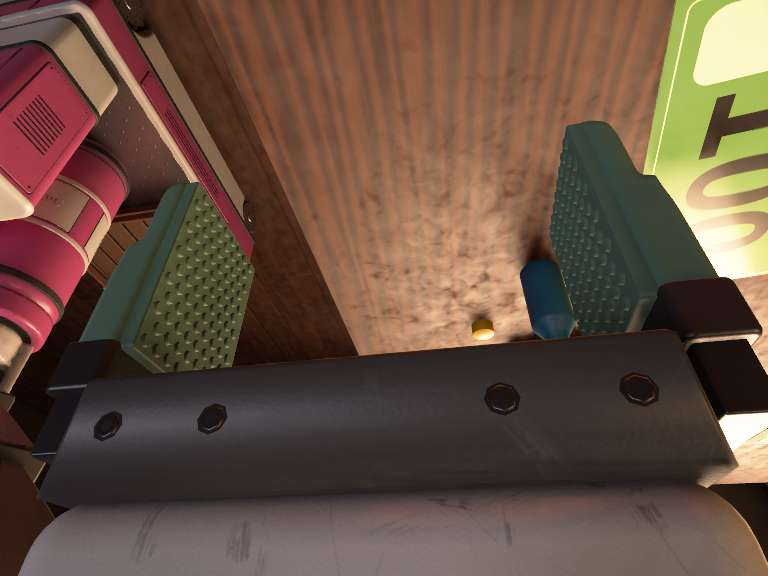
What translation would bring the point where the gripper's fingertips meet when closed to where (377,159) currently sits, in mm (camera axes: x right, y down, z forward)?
(-9, -151, 478)

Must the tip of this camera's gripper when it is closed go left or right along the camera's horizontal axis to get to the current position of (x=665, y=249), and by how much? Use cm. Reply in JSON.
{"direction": "right", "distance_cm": 5.0}

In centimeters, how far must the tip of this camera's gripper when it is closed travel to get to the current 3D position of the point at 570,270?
5.3

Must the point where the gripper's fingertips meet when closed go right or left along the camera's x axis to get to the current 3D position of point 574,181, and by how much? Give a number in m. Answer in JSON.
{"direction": "right", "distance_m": 0.044}

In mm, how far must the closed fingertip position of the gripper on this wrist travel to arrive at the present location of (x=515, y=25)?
451

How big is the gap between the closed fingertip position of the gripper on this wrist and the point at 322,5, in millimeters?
430

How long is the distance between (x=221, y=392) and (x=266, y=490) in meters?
0.02

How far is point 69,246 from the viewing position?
3.343 feet

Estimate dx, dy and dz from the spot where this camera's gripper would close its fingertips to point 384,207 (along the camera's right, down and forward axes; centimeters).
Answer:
(0.1, -9.8, 54.6)

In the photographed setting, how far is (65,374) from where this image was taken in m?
0.09

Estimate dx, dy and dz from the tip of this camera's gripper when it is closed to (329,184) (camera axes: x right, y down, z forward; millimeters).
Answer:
(-78, -125, 512)

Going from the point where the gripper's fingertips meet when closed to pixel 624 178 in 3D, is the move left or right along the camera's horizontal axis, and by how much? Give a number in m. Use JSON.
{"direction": "right", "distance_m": 0.049}

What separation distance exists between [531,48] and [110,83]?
0.96 m

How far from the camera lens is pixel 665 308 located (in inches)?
2.89

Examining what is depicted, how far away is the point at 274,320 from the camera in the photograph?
7.527 feet

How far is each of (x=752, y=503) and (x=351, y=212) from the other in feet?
10.54

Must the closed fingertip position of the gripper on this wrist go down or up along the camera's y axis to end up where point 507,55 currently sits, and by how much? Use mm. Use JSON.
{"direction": "up", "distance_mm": 236}

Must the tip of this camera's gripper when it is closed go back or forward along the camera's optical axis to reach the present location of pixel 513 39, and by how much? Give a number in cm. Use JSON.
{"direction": "forward", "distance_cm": 35.6}

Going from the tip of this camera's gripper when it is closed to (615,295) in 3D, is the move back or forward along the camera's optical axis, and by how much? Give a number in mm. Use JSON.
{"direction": "back", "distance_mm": 44}

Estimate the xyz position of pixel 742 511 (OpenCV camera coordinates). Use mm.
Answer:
(2069, 1290, 2586)
